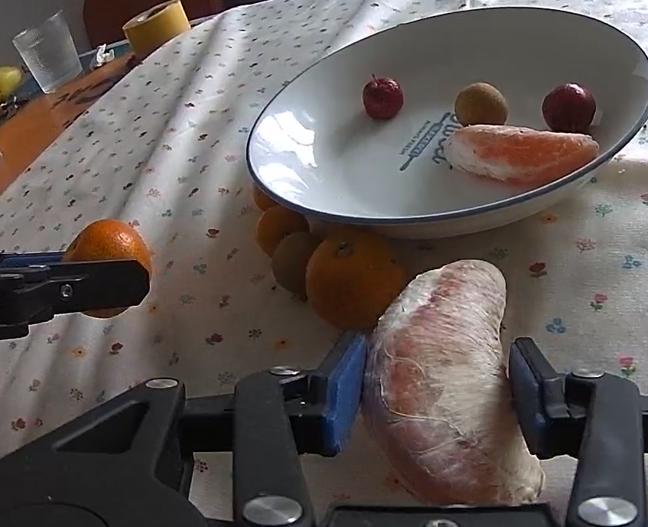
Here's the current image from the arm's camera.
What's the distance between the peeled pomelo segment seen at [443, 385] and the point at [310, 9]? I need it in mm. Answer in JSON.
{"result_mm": 553}

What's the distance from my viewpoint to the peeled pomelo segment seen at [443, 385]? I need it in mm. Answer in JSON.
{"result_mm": 112}

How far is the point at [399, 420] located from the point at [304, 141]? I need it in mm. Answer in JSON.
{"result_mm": 228}

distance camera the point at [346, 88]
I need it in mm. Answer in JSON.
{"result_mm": 339}

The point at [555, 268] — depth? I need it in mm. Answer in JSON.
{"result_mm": 211}

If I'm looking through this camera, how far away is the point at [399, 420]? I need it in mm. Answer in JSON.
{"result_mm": 108}

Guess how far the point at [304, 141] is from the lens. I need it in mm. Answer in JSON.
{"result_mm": 313}

